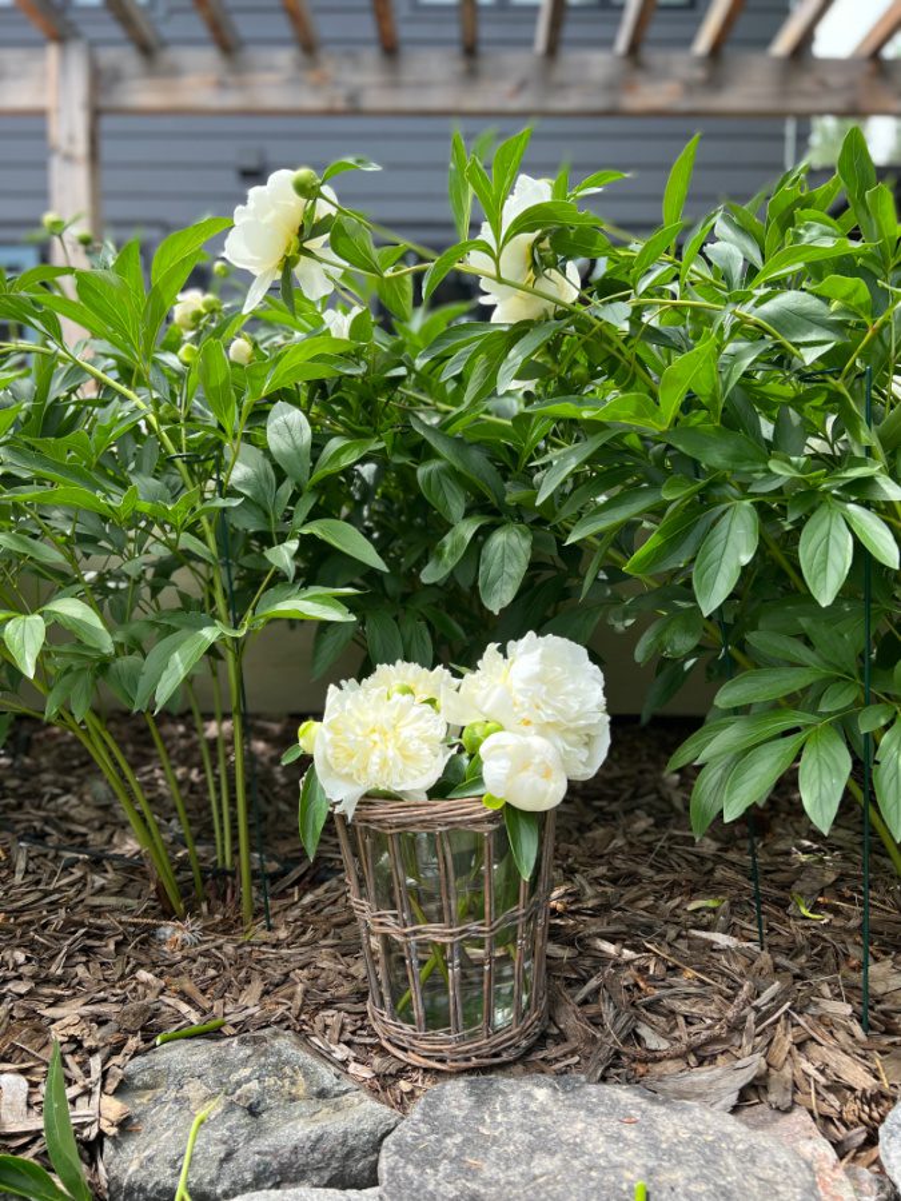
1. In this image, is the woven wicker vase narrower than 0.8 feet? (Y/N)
Y
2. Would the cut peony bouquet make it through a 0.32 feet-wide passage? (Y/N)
N
